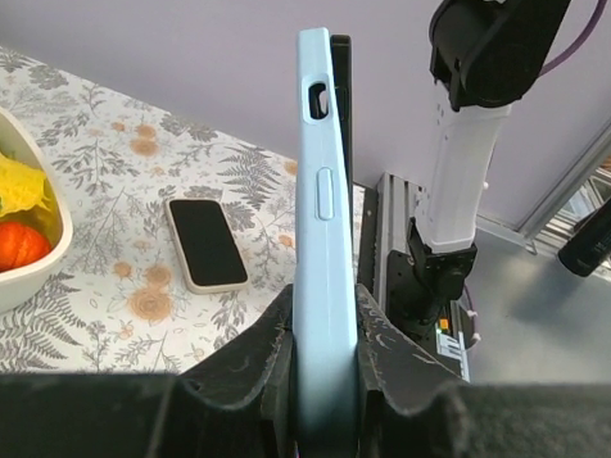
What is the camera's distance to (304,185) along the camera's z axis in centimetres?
12.2

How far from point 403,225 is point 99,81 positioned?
1.889ft

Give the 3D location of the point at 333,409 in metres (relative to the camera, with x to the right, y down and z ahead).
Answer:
(0.005, 0.034, 0.092)

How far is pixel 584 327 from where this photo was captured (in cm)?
79.2

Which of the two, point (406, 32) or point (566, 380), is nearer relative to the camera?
point (566, 380)

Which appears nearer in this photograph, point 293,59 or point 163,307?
point 163,307

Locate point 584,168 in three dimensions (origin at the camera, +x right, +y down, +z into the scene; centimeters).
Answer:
(47.5, -10.3, 82.5)

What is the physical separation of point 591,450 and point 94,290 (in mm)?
567

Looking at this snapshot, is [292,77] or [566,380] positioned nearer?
[566,380]

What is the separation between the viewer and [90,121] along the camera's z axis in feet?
2.419

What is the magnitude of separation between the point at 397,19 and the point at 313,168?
0.701m

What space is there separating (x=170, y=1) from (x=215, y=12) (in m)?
0.070

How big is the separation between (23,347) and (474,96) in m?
0.460

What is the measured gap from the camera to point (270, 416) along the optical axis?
74mm

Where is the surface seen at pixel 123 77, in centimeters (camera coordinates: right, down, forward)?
(-30.8, -25.8, 86.5)

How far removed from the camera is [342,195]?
0.389 feet

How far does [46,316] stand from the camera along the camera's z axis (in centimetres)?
50.1

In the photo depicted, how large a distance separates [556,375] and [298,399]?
71.3 centimetres

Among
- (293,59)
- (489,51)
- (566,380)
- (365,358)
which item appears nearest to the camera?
(365,358)

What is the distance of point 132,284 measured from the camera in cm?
56.2

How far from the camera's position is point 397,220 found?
825 millimetres

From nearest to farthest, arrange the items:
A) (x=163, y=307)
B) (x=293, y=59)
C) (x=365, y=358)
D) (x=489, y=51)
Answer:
(x=365, y=358), (x=489, y=51), (x=163, y=307), (x=293, y=59)

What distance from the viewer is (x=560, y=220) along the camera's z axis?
1025mm
